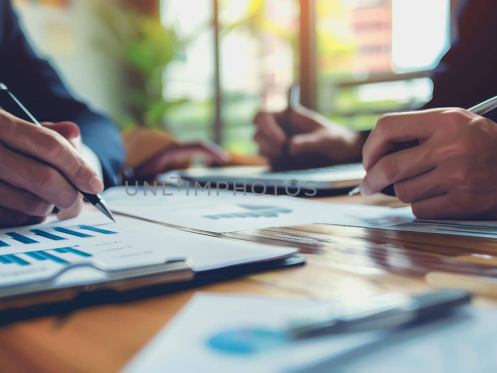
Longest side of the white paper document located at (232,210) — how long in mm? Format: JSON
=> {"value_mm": 255}
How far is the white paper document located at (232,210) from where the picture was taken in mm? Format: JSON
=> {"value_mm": 523}
